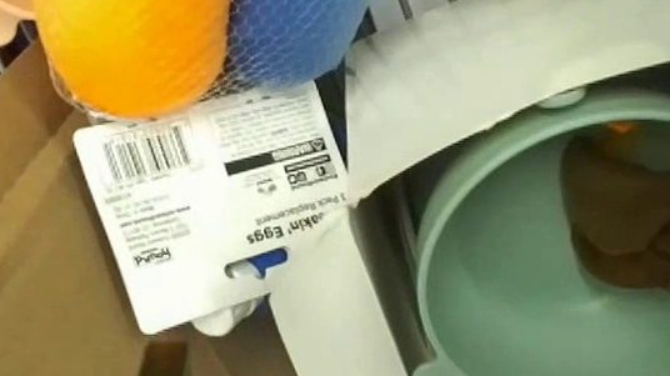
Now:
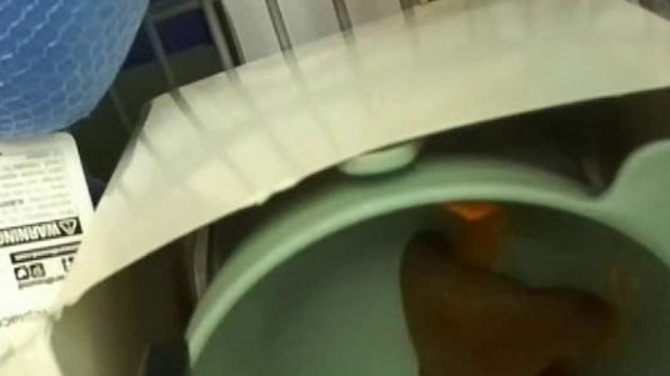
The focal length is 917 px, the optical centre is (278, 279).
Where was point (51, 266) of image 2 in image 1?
[310, 173]
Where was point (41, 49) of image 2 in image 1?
[314, 28]
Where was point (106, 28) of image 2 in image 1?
[353, 8]
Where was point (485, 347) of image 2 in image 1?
[623, 213]
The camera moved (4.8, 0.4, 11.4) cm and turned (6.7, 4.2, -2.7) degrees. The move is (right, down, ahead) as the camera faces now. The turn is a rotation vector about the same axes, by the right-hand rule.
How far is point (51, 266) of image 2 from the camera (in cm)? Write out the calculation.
In image 1: (310, 173)
Lens distortion: small
Without the rotation = (310, 173) rotated by (-6.7, -4.2, 2.7) degrees = (245, 281)
Parallax in x = 245 − 51 = 194 px
Pixels from centre = 245 − 278 = -33 px
Depth = (focal length × move right − pixels from centre × move ahead) ÷ parallax = (917 × 4.8 − (-33) × 11.4) ÷ 194 = (4401.6 − (-376.2)) ÷ 194 = 4777.8 ÷ 194 = 24.6 cm
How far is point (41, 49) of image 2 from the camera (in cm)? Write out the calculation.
In image 1: (314, 28)
Lens distortion: small
Without the rotation = (314, 28) rotated by (-6.7, -4.2, 2.7) degrees = (256, 141)
Parallax in x = 256 − 41 = 215 px
Pixels from centre = 256 − 278 = -22 px
Depth = (focal length × move right − pixels from centre × move ahead) ÷ parallax = (917 × 4.8 − (-22) × 11.4) ÷ 215 = (4401.6 − (-250.8)) ÷ 215 = 4652.4 ÷ 215 = 21.6 cm
